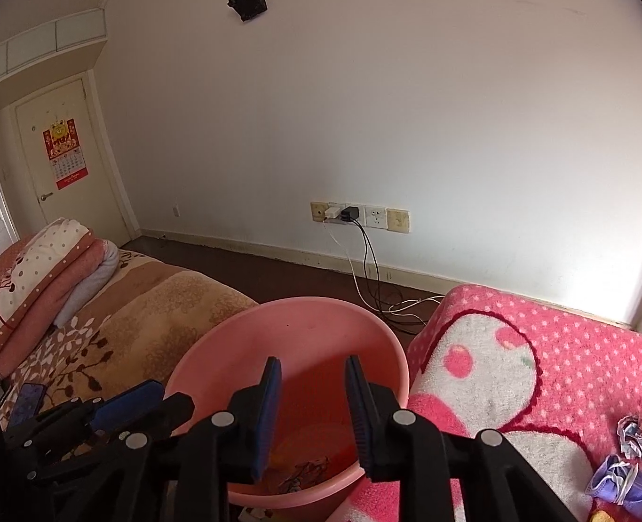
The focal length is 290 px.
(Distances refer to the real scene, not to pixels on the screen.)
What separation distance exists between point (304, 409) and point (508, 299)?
291 mm

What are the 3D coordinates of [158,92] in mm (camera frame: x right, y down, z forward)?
(-1000, -1092, 1390)

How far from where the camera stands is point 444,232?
937mm

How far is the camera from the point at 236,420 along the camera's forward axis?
0.251 ft

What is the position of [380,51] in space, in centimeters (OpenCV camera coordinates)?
(18.8, -66.6, 72.5)

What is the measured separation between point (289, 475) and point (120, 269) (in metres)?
0.526

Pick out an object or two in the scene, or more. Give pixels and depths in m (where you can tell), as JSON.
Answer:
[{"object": "door calendar", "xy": [63, 154]}, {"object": "pink blanket", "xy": [552, 349], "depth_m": 0.208}]

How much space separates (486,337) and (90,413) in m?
0.329

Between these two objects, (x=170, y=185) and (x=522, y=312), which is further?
(x=170, y=185)

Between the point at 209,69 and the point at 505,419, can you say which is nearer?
the point at 505,419

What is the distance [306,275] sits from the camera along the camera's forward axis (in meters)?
1.350

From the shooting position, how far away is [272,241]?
1505 millimetres

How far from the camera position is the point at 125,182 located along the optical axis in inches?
91.14

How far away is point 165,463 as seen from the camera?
60 mm

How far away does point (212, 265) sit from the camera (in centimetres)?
166.2

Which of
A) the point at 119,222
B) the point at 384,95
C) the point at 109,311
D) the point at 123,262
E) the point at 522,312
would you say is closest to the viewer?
the point at 522,312

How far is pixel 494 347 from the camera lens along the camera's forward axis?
0.750ft

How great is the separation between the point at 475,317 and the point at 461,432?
123mm
